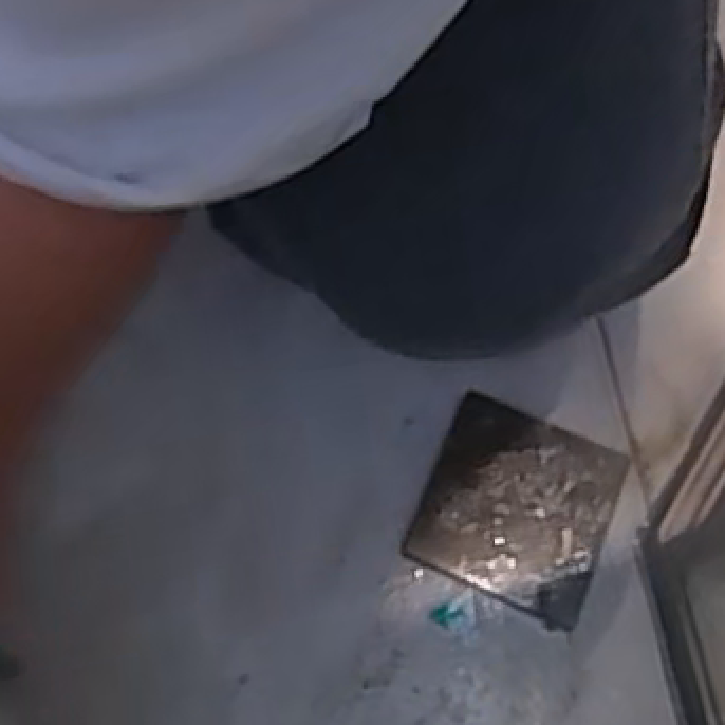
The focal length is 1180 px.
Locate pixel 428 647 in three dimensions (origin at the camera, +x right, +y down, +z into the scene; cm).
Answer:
(3.1, 13.4, 59.2)

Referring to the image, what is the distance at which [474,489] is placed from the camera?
0.600m

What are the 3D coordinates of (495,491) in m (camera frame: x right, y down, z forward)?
(0.065, 0.062, 0.599)

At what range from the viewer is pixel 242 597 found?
60.4cm

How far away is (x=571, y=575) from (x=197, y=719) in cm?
19.0

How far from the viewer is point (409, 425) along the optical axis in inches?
24.15

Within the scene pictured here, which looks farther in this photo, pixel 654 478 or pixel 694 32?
pixel 654 478

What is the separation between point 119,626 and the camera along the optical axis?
59.6 centimetres

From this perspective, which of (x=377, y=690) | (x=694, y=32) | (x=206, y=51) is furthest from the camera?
(x=377, y=690)

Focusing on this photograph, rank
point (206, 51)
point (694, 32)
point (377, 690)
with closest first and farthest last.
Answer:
point (206, 51) → point (694, 32) → point (377, 690)

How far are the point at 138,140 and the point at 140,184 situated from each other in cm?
2.1

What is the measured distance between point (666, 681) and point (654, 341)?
168 millimetres

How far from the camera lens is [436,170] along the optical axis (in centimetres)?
31.7

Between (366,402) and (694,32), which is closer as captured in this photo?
(694,32)

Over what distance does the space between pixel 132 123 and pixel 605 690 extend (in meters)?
0.416

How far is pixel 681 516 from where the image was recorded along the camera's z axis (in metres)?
0.576

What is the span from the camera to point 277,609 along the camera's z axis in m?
0.602

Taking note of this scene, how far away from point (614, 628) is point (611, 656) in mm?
12

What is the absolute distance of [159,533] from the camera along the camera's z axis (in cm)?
61.1

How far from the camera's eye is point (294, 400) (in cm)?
62.6

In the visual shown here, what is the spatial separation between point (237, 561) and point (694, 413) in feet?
0.808

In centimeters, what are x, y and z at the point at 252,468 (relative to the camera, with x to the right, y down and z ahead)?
(-5.7, 5.3, 62.0)

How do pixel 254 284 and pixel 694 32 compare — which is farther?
pixel 254 284
